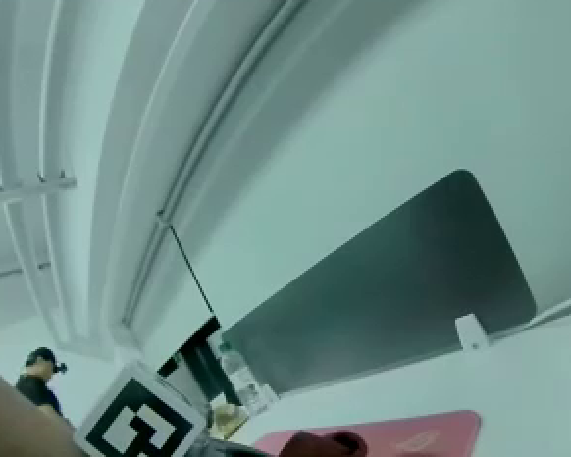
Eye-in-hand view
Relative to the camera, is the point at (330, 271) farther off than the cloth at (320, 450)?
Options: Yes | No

Yes

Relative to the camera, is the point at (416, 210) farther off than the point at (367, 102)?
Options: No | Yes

No

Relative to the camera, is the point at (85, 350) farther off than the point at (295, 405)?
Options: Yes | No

Yes

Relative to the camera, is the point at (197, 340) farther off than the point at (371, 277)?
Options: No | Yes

Yes

